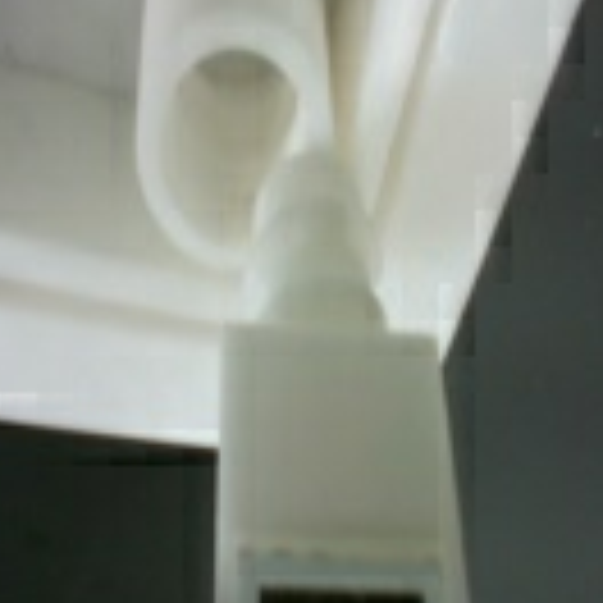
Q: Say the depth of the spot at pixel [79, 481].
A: The spot at pixel [79, 481] sits 21.4 centimeters from the camera.
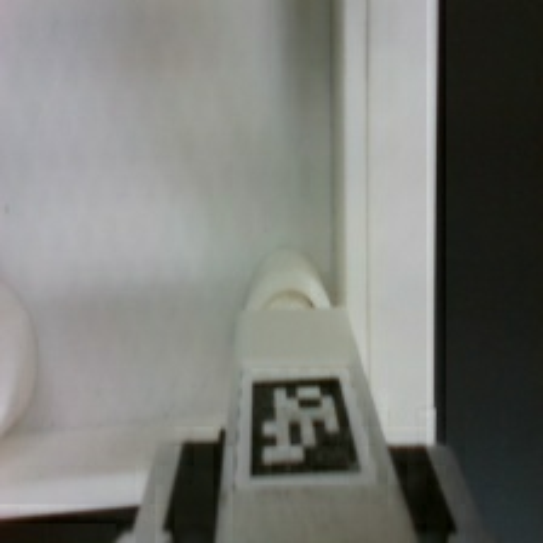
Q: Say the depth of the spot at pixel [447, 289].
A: The spot at pixel [447, 289] sits 15.4 centimeters from the camera.
